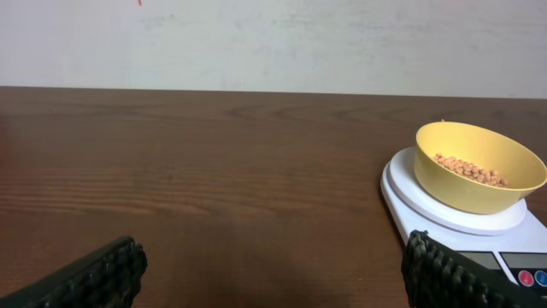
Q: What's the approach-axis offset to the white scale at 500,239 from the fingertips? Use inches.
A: 5.4 inches
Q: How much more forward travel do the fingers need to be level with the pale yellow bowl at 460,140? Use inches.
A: 9.4 inches
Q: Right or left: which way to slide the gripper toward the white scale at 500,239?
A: right
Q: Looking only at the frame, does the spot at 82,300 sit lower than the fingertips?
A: yes
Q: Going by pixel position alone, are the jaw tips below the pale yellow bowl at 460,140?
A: yes
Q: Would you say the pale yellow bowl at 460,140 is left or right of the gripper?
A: right
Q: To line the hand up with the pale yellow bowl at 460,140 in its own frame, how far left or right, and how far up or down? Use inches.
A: 8.9 inches to the right; 2.4 inches down
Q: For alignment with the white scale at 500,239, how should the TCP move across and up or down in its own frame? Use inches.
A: 8.7 inches to the right; 4.8 inches down
